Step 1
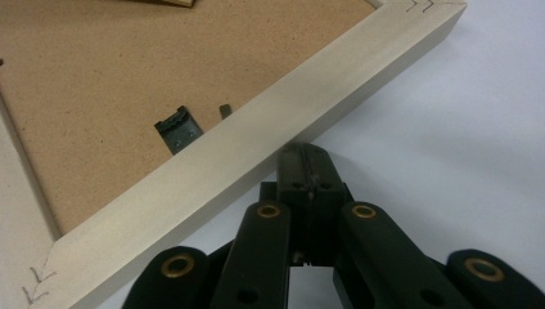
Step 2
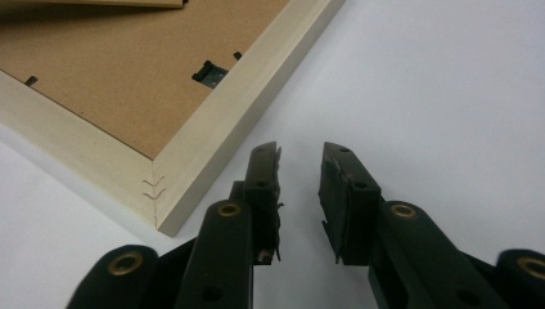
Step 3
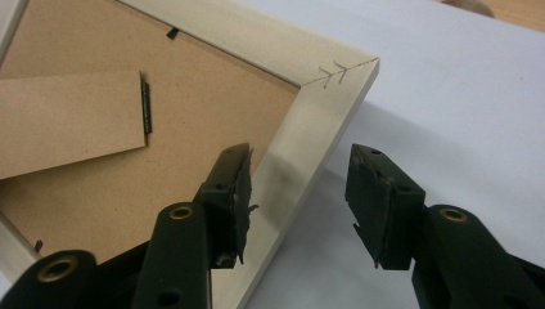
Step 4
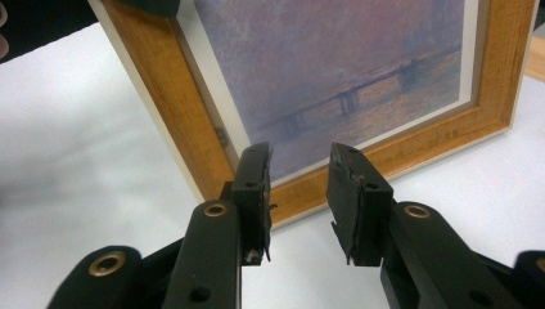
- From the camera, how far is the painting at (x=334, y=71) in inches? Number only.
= 6.8
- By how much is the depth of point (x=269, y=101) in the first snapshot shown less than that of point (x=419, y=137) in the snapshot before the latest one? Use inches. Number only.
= 2.3
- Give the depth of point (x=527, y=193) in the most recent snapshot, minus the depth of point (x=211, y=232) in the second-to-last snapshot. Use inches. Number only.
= 5.2
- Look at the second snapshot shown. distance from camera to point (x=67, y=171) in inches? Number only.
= 5.8
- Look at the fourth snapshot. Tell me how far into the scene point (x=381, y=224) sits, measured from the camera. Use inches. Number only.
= 2.9
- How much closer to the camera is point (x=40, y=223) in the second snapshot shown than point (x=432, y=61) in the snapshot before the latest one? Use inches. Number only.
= 2.9
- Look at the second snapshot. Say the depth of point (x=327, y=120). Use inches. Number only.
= 6.1
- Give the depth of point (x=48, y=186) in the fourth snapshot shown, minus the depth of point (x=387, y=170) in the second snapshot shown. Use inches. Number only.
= 5.0
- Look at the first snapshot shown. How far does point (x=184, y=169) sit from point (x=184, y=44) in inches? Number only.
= 3.8
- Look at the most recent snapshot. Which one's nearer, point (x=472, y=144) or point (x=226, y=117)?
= point (x=226, y=117)
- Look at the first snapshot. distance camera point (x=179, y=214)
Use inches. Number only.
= 4.1
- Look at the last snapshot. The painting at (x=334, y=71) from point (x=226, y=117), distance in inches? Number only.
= 2.9
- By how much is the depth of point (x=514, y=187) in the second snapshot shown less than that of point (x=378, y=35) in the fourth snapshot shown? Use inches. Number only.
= 1.5
